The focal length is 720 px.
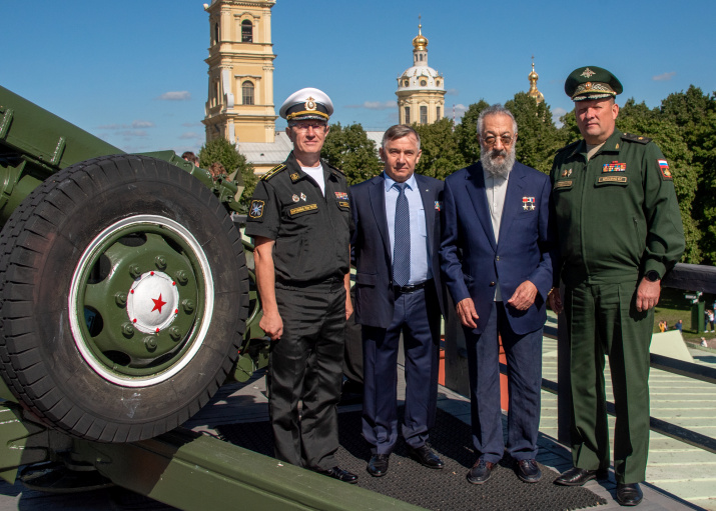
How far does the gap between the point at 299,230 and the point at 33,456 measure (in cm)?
151

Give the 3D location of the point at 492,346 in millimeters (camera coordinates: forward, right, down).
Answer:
(3811, 708, 481)

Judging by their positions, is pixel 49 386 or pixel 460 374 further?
pixel 460 374

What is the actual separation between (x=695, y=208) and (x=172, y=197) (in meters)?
40.3

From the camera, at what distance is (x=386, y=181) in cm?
400

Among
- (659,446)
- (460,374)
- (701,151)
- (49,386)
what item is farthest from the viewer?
(701,151)

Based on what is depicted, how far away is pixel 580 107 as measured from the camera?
3570 mm

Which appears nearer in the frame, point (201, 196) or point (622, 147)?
point (201, 196)

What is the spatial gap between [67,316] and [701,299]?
1316 inches

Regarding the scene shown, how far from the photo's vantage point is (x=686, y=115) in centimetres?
4834

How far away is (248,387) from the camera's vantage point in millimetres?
5738

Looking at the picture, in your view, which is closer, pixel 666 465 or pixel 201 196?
pixel 201 196

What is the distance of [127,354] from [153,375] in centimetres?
12

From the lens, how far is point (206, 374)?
8.89 feet

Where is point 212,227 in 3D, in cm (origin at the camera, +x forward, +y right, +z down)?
(274, -55, -11)

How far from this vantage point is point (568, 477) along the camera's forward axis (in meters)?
3.59

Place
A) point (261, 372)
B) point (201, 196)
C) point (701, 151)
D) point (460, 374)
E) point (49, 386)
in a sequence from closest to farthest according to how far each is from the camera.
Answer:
point (49, 386) < point (201, 196) < point (460, 374) < point (261, 372) < point (701, 151)

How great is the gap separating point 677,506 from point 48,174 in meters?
3.16

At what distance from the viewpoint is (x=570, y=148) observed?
3764 millimetres

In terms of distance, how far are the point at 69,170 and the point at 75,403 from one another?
30.1 inches

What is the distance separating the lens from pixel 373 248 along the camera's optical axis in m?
3.94

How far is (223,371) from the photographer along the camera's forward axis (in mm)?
2789

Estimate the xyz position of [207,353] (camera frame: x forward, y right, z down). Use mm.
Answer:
(2711, -564, 368)
